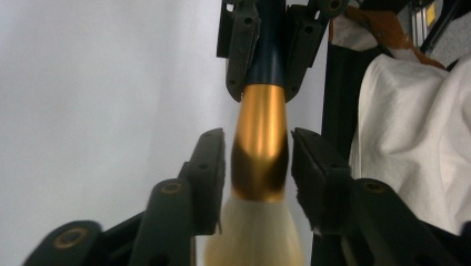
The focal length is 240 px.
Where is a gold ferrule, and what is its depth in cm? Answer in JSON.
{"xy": [259, 160], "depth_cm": 8.3}
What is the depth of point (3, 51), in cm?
15.3
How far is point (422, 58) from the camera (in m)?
0.415
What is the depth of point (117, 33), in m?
0.171
